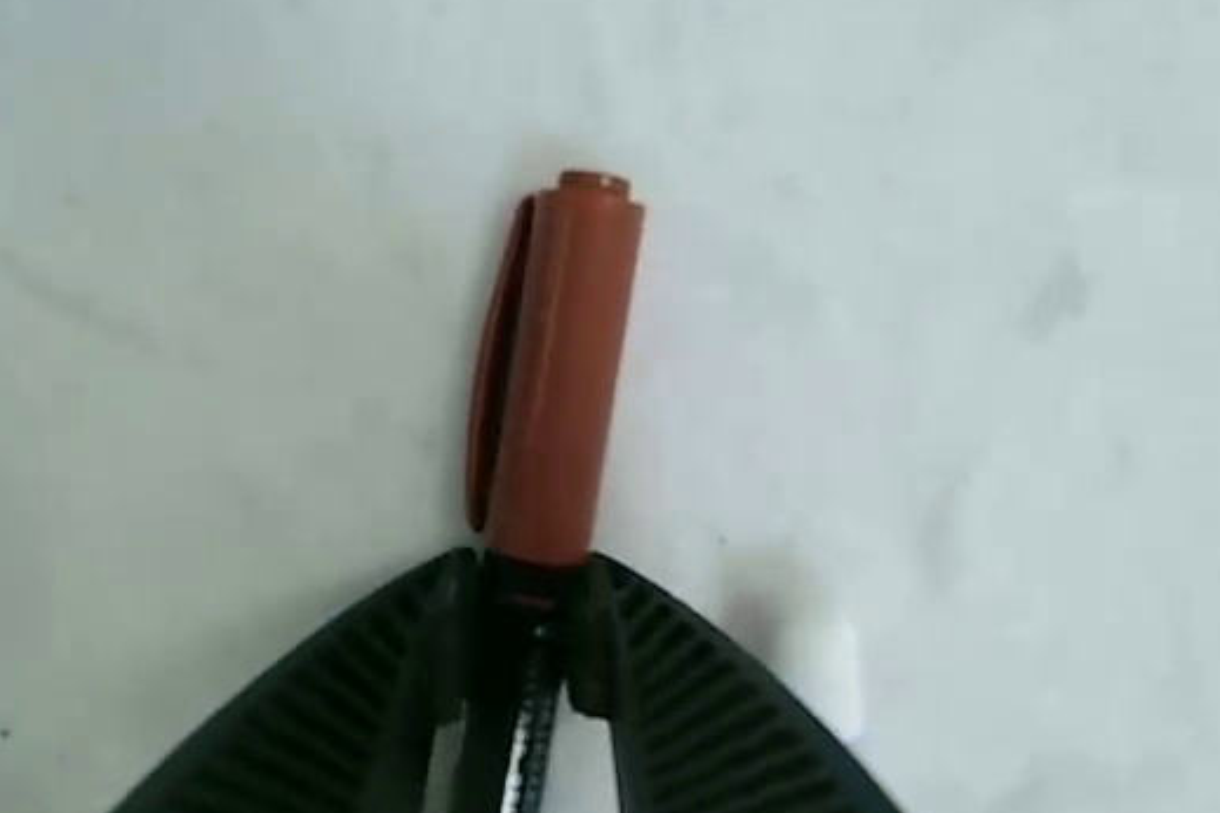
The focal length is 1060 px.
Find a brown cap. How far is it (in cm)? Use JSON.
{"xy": [558, 311], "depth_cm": 12.6}
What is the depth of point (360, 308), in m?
0.132
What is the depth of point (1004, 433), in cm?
13.3
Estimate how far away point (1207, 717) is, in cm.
13.7
